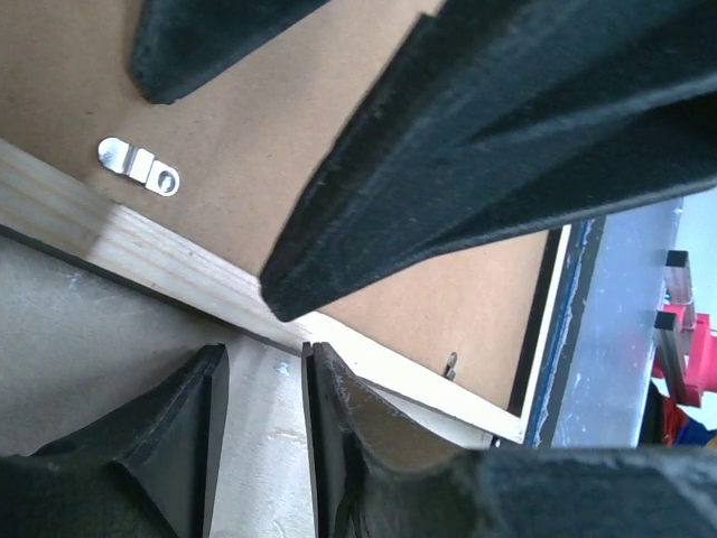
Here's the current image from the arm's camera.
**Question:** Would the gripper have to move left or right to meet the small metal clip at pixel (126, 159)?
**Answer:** left

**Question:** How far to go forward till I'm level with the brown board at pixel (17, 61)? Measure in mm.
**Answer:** approximately 20 mm

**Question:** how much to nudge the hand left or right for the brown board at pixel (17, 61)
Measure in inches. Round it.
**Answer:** left by 2 in

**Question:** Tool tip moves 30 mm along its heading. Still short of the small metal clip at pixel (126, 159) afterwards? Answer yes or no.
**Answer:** no

